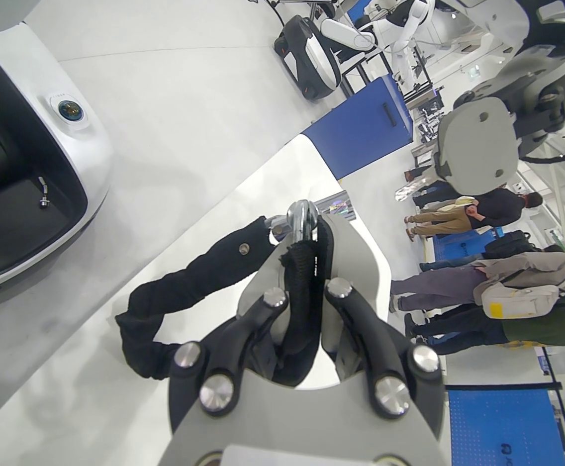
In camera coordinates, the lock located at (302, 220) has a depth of 5 inches.
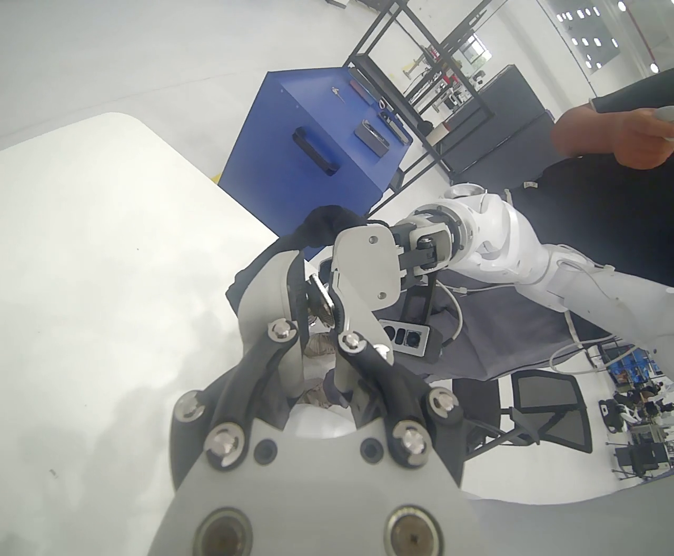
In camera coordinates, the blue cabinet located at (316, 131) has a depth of 24 inches.
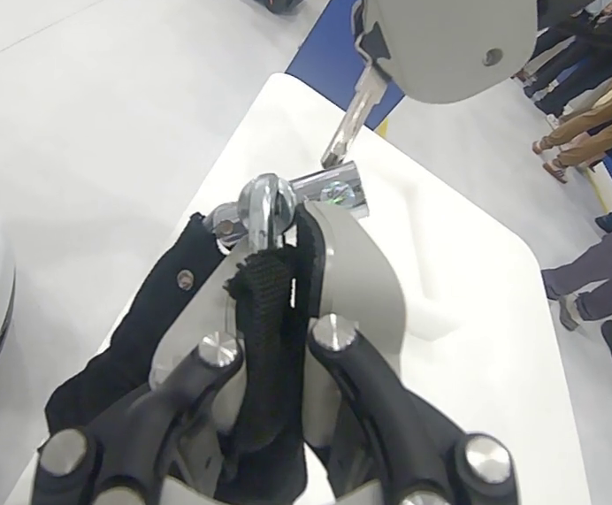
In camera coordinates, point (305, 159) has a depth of 22 inches.
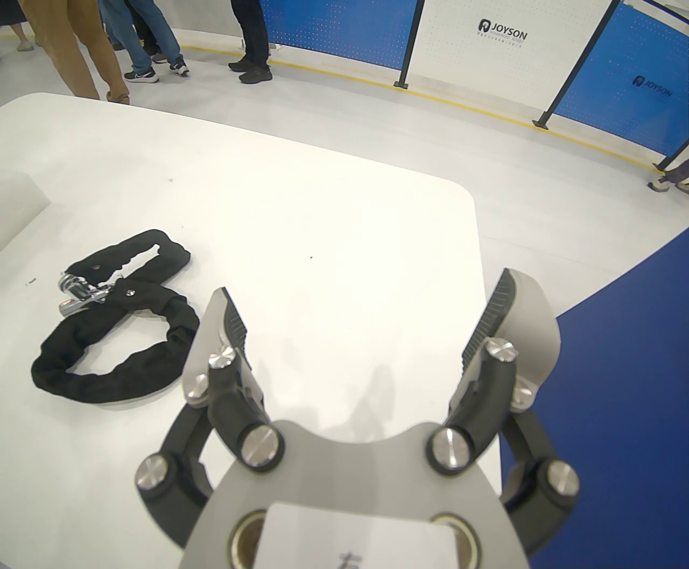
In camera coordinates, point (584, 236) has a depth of 62 inches.
